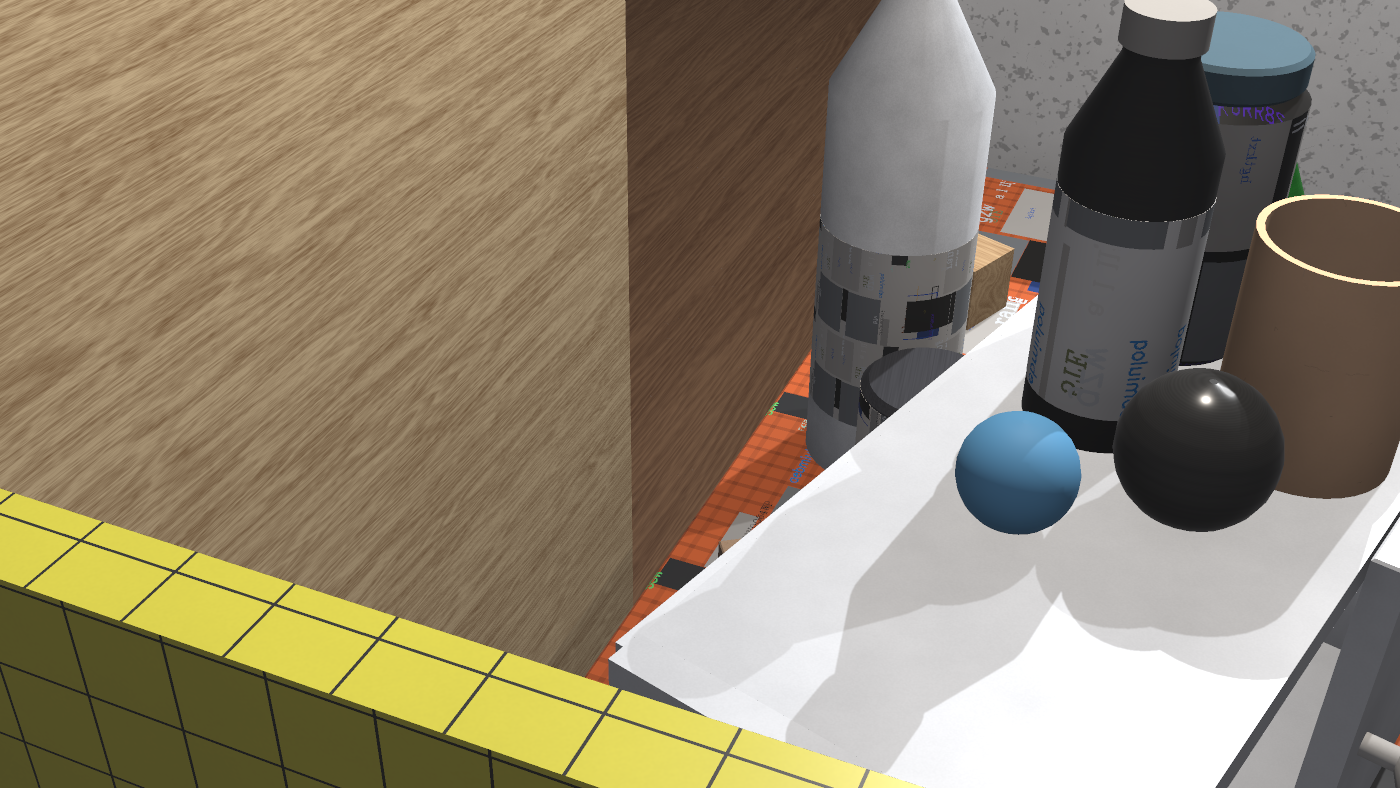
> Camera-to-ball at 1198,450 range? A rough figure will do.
51 cm or so.
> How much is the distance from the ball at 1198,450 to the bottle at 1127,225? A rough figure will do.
That's roughly 8 cm.
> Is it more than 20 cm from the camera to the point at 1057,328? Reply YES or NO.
YES.
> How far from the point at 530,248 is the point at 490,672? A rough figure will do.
approx 104 cm
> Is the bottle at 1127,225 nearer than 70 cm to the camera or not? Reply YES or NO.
YES.
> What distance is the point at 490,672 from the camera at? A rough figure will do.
25 cm, roughly.
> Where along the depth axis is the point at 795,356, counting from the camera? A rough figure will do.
It's roughly 262 cm from the lens.
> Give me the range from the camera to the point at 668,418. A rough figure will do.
Its depth is about 246 cm.
